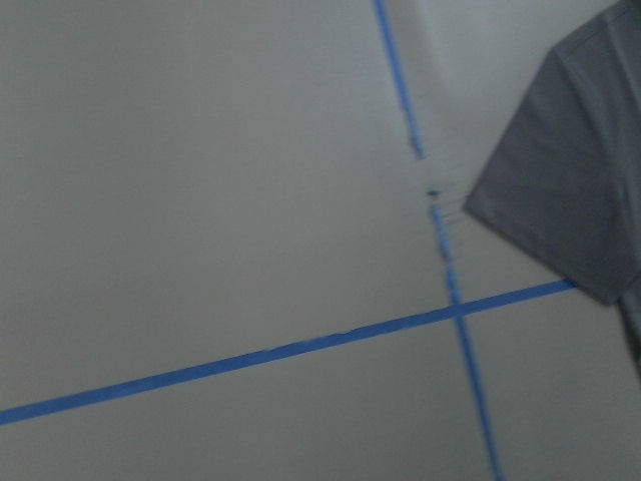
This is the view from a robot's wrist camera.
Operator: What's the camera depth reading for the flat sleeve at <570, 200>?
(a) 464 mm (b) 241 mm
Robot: a
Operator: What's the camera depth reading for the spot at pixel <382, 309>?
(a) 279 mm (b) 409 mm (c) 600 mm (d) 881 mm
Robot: b
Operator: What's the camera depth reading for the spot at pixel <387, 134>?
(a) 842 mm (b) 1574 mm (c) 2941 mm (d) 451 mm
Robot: d
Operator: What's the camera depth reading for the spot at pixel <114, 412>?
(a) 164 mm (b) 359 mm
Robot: b
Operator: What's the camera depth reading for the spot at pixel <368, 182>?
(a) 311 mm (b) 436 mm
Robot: b
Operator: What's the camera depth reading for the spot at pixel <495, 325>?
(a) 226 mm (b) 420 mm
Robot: b
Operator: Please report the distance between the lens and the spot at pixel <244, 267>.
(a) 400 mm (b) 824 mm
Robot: a
